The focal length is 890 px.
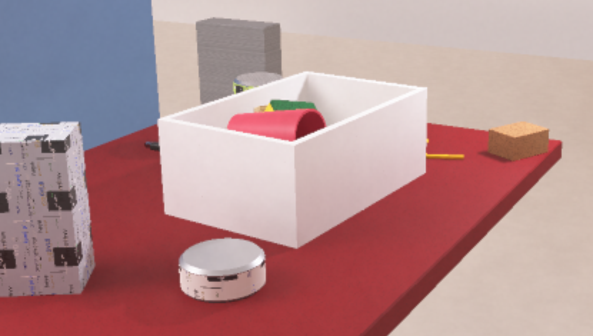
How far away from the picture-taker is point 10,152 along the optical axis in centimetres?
86.6

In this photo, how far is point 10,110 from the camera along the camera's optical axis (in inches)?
57.76

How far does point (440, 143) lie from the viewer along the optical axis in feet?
4.428

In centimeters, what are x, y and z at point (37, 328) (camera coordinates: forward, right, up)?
(85.1, -23.6, -14.7)

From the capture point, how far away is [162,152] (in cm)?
108.5

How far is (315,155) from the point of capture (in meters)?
0.996

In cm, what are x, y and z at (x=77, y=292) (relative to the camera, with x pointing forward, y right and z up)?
(91.3, -21.5, -12.3)

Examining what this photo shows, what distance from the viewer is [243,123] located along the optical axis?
106.9 cm

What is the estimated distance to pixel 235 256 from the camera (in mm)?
899

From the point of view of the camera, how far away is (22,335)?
0.840 metres

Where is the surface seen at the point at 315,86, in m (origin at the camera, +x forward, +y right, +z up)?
(1.287, 0.027, 0.118)

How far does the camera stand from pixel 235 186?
102.9 cm

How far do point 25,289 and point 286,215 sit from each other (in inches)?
10.90
